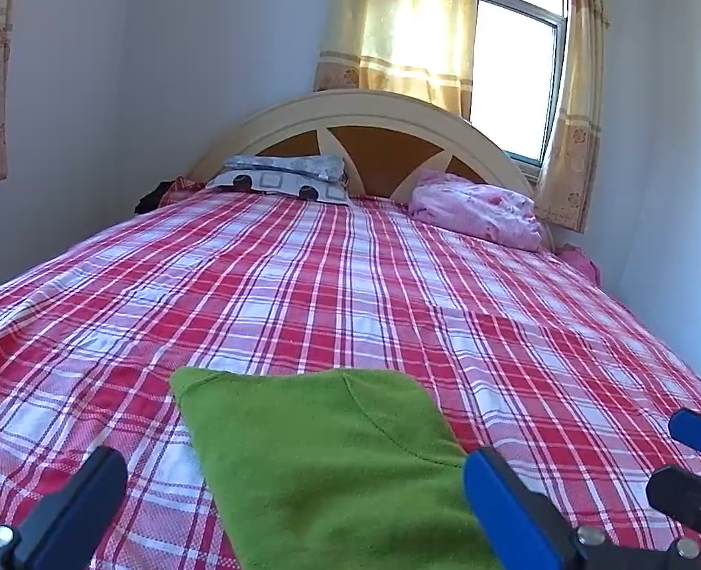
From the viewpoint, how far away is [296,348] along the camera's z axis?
0.490 m

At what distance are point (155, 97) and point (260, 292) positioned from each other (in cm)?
173.1

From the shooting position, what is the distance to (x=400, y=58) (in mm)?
1745

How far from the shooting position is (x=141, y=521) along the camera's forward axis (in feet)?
0.724

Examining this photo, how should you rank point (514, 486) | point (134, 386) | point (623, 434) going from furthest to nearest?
point (623, 434)
point (134, 386)
point (514, 486)

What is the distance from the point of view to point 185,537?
0.220 metres

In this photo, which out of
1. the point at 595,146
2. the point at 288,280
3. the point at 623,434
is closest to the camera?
the point at 623,434

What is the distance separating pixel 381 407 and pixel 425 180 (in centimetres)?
162.8

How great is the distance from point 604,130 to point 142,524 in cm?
248.1

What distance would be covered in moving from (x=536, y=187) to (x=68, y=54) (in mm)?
2247

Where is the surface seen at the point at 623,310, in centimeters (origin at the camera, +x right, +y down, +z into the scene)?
(85.7, 4.8, 105.6)

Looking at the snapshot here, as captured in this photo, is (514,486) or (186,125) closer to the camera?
(514,486)

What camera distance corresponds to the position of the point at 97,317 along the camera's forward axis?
0.457 metres

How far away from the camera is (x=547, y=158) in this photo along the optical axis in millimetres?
1822

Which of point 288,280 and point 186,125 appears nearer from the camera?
point 288,280

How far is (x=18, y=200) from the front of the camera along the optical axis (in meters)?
1.124

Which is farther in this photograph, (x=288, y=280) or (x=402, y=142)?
(x=402, y=142)

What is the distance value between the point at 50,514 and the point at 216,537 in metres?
0.211

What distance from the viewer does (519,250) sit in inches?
59.01

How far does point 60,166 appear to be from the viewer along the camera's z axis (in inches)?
53.45

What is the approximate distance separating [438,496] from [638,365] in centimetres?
67.2

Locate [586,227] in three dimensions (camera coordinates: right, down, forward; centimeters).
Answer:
(132.5, -35.0, 198.2)

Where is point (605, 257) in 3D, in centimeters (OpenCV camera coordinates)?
(151.0, -20.3, 204.9)
